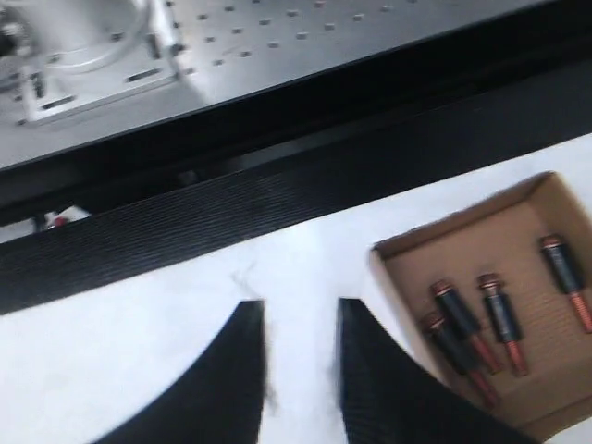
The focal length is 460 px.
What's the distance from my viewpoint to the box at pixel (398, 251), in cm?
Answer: 32.9
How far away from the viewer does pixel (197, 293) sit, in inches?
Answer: 13.0
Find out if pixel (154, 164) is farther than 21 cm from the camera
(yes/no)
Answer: Yes.
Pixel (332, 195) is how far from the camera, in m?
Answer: 0.346
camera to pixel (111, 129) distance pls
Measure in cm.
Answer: 34.9
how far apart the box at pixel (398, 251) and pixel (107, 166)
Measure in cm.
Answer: 22.7
